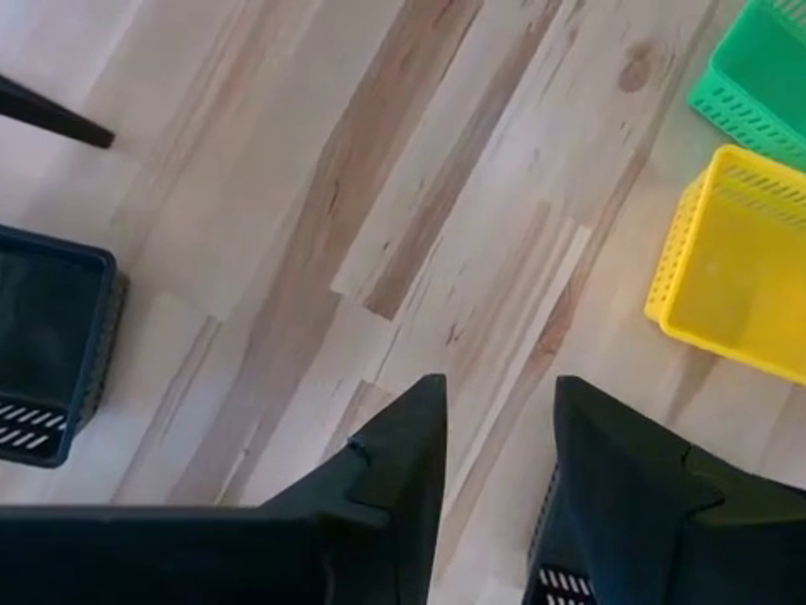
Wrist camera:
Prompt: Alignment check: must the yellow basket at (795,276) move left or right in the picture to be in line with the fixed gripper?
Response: left

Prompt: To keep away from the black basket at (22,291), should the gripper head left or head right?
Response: right

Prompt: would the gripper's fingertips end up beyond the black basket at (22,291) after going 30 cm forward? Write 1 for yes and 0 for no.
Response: 1

